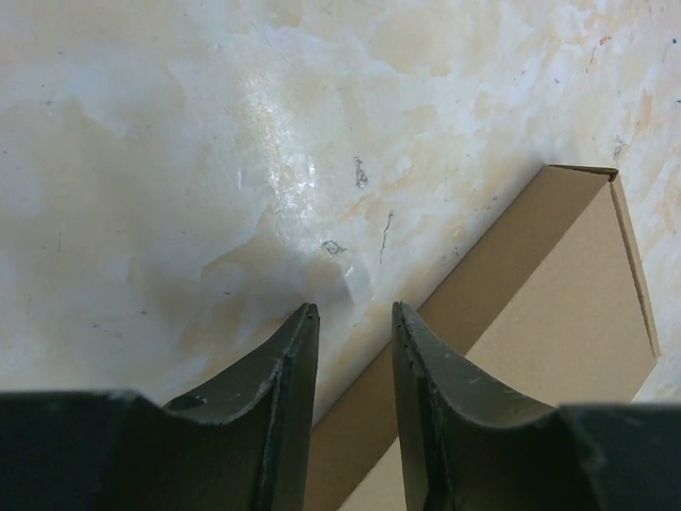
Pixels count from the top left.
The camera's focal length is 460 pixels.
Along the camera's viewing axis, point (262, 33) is 12 cm out.
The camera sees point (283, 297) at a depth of 15 cm.
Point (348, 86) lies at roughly 14 cm from the camera.
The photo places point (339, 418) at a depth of 16 cm.
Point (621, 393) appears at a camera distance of 23 cm.
